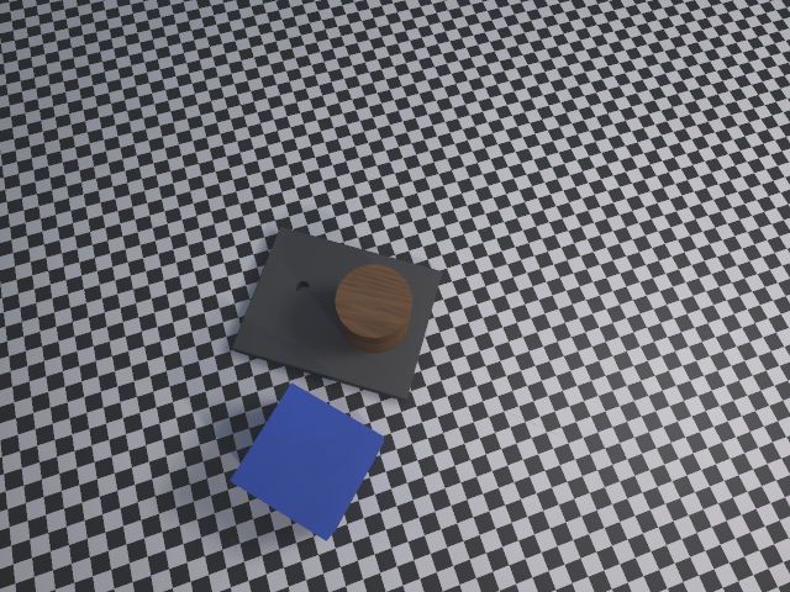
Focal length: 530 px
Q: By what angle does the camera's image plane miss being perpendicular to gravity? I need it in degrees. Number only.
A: 19
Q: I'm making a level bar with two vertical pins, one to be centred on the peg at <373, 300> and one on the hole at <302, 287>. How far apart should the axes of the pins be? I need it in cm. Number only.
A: 4
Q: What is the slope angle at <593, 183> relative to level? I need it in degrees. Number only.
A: 0
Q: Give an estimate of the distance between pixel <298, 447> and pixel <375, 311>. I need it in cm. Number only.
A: 7
